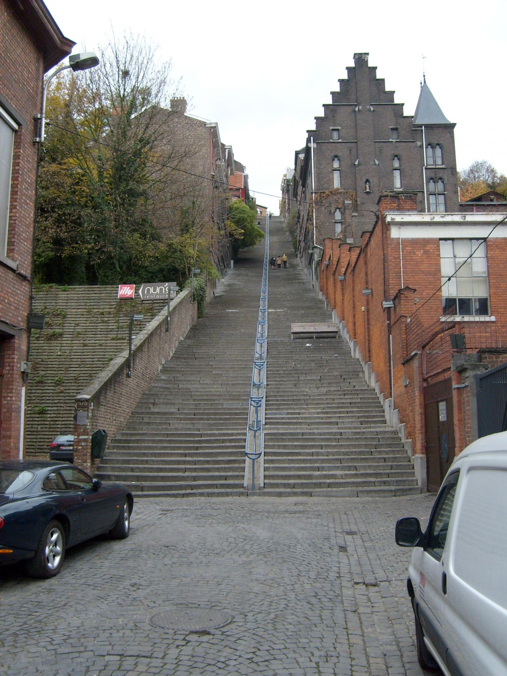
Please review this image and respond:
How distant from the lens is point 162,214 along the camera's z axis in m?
29.2

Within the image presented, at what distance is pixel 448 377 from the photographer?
11703 mm

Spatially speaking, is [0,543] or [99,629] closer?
[99,629]

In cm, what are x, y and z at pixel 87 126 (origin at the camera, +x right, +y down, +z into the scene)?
(-750, -953, 2750)

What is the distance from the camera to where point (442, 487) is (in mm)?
3869

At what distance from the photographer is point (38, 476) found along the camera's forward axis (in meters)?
7.04

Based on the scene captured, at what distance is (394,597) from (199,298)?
2210cm

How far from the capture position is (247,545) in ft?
27.3

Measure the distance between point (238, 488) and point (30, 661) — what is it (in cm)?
886

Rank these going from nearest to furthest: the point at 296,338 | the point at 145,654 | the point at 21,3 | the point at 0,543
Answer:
the point at 145,654 → the point at 0,543 → the point at 21,3 → the point at 296,338

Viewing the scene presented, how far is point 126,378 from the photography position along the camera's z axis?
1661 centimetres

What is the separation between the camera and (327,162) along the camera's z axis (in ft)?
149

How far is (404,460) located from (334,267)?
15.9 meters

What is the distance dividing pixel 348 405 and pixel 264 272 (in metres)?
26.3

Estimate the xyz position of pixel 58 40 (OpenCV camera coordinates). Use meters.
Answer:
(-3.91, -5.98, 12.23)

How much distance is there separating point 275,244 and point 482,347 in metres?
57.1

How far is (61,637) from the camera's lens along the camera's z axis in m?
4.84

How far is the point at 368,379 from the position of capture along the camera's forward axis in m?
19.5

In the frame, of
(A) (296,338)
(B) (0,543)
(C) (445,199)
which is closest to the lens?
(B) (0,543)

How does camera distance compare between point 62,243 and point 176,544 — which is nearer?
point 176,544

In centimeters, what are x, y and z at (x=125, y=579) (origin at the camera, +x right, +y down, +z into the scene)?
(-139, 262, 660)

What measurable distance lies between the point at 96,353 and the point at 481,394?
1277cm

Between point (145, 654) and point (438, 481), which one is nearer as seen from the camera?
point (145, 654)
